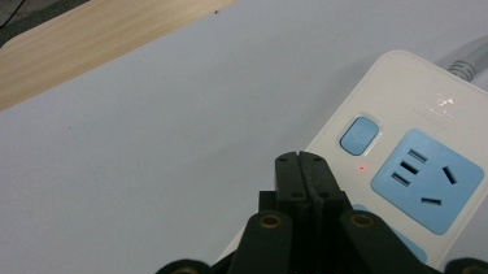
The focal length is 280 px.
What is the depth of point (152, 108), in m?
0.184
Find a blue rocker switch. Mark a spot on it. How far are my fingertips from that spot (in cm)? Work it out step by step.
Where the fingertips would meet: pixel (299, 174), depth: about 11.4 cm
Blue rocker switch: pixel (358, 135), depth: about 12.7 cm
Forward = object depth - fingertip depth = 12.7 - 11.4 = 1.3 cm
Right of the fingertips: about 2.8 cm
Down from the fingertips: about -1.7 cm
Total distance = sqrt(forward^2 + right^2 + down^2) = sqrt(1.3^2 + 2.8^2 + (-1.7)^2) = 3.5 cm
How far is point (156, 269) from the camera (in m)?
0.153
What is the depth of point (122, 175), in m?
0.172
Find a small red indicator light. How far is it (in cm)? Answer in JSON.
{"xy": [361, 168], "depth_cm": 12.2}
